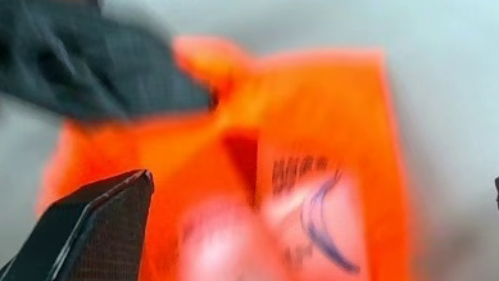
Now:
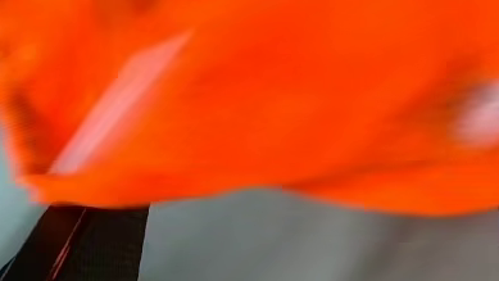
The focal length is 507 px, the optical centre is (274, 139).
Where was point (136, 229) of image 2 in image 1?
on the gripper
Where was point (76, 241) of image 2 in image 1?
on the gripper
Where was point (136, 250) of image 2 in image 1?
on the gripper
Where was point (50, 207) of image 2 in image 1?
on the gripper
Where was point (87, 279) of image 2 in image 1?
on the gripper
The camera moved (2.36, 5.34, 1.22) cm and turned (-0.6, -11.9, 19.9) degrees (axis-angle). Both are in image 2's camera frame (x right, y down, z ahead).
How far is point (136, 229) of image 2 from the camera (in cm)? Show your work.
Match in image 1: it moves with the camera, so can't triangulate
Depth by eye ≈ 8.9 cm
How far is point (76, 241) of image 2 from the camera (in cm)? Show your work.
Match in image 1: it moves with the camera, so can't triangulate
Depth by eye ≈ 6.7 cm
